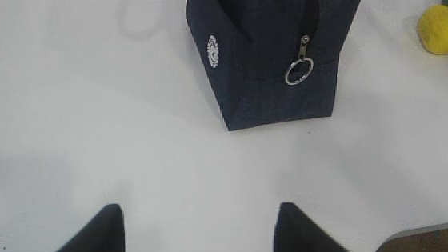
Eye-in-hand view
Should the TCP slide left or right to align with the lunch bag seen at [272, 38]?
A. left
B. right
B.
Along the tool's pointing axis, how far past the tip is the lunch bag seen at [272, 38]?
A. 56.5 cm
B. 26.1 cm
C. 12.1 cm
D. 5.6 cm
B.
